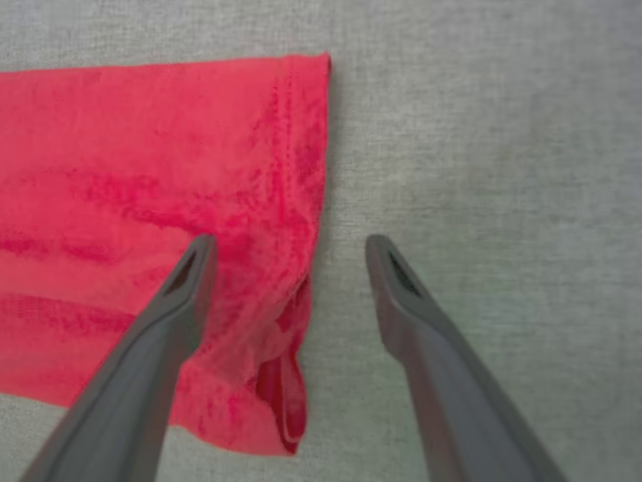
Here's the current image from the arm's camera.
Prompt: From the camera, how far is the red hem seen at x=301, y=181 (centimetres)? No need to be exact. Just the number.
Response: 12

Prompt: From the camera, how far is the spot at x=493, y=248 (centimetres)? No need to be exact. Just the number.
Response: 13

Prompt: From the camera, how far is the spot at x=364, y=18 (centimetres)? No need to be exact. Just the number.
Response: 14

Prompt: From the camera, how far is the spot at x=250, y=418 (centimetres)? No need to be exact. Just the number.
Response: 14

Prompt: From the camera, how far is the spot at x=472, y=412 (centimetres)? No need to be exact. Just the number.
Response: 6

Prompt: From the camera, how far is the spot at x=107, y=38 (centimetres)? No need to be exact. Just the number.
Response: 15

